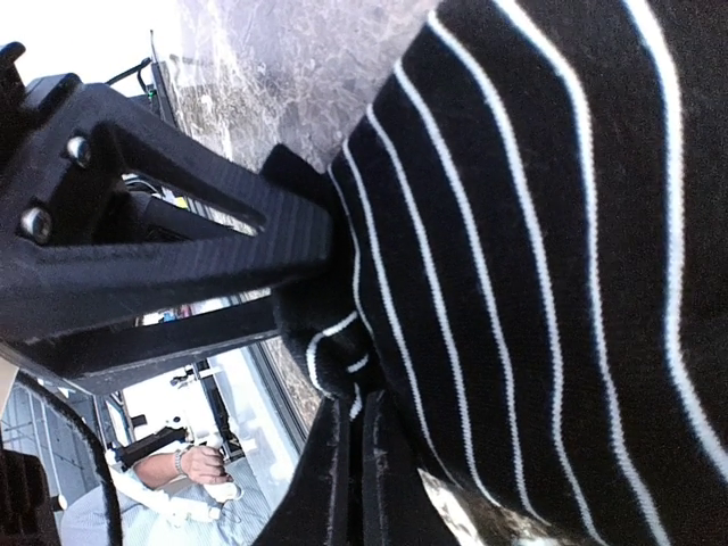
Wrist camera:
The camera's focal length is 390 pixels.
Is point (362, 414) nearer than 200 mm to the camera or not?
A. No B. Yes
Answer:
B.
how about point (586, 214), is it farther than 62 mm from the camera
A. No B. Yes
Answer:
A.
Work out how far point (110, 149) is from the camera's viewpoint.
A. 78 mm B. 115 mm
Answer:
A.
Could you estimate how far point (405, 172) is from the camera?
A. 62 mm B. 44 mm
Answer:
A.
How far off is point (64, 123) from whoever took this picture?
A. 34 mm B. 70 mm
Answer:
B.
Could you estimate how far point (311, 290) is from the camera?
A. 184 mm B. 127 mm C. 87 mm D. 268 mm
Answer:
C.
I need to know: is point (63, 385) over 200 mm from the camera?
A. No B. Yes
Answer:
A.
